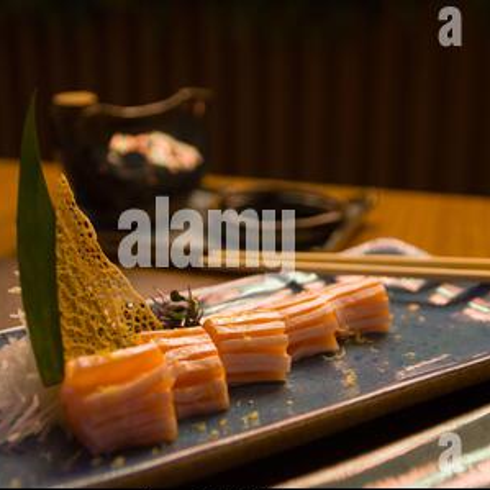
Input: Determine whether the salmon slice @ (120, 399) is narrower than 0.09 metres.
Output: yes
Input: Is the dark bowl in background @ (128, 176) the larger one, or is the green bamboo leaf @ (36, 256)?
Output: green bamboo leaf
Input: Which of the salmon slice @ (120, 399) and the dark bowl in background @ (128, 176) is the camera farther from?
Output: dark bowl in background
